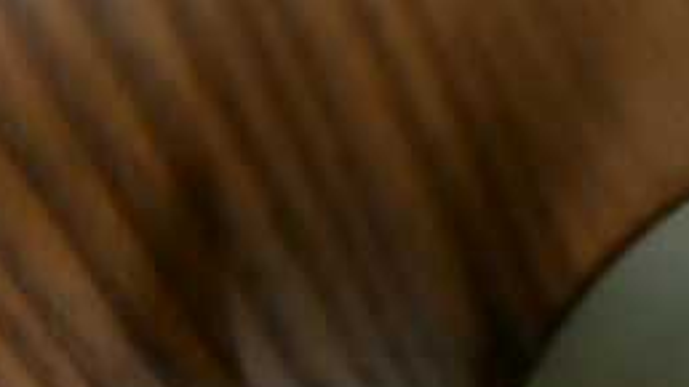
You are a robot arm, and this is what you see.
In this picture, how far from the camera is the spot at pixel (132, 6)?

8.9cm

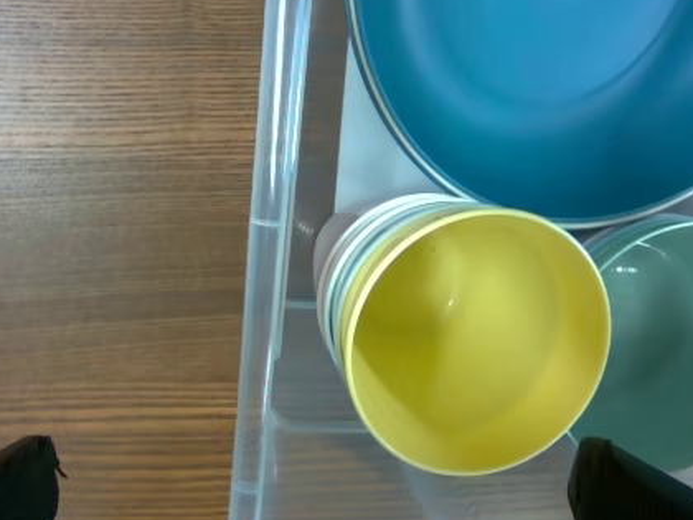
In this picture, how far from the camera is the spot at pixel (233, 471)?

30.1cm

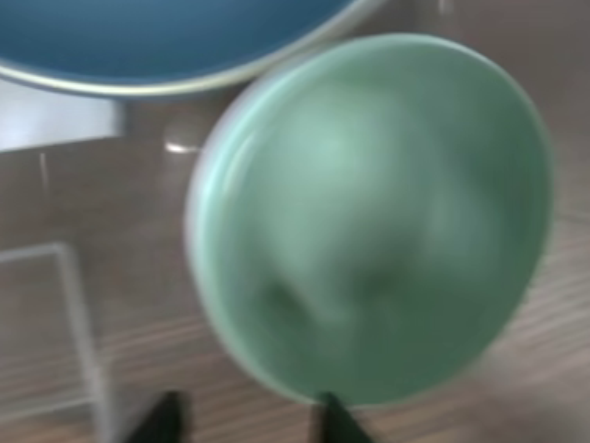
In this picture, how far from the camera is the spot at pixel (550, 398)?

31.7cm

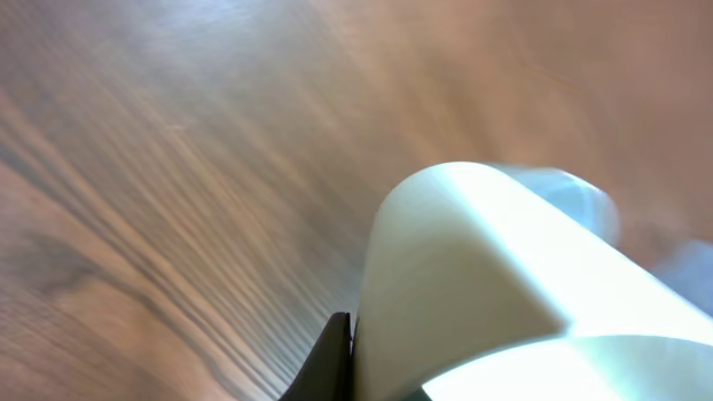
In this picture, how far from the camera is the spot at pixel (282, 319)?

28.5cm

